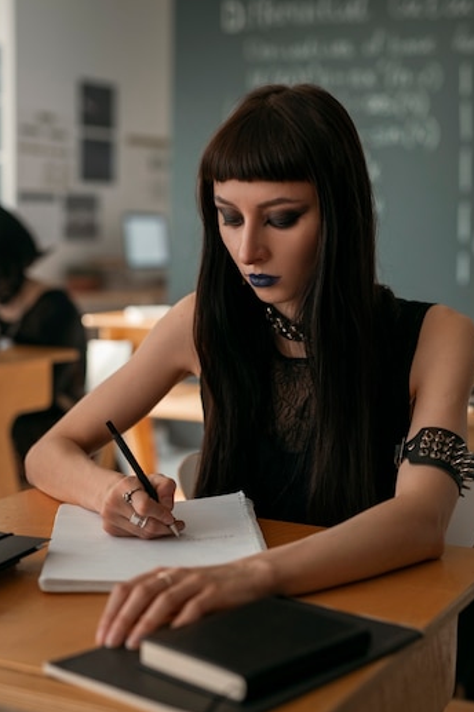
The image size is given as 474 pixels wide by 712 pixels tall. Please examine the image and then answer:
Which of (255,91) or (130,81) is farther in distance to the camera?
(130,81)

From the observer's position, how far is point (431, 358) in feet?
5.43

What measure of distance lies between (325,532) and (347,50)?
13.1 ft

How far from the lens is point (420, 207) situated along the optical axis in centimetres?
490

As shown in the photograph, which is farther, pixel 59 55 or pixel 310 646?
pixel 59 55

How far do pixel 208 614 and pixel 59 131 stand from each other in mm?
5995

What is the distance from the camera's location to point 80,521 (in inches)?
60.0

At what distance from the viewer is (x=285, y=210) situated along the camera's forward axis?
1581 mm

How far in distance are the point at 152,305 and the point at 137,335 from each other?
273cm

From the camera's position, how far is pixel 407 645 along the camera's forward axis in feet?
3.63

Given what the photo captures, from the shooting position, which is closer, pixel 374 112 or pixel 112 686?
pixel 112 686

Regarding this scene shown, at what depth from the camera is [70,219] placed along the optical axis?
706 centimetres

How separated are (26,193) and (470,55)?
2785 mm

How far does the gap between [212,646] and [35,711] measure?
17 centimetres

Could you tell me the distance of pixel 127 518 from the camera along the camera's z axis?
1.44 meters

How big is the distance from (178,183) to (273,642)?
4.46 meters

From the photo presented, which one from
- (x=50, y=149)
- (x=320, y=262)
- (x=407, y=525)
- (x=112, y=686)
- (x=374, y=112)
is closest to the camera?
(x=112, y=686)

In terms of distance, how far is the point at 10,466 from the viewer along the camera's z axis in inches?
144

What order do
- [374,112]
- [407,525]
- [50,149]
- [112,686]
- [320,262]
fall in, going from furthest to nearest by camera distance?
[50,149] → [374,112] → [320,262] → [407,525] → [112,686]

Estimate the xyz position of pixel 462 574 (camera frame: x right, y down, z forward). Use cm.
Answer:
(26, 25, 135)

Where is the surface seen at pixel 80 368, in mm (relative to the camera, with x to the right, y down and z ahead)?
(-543, 43, 4093)

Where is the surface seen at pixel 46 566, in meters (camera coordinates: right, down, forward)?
(-0.21, 0.23, 1.31)

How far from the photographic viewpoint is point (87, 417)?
1.83 m
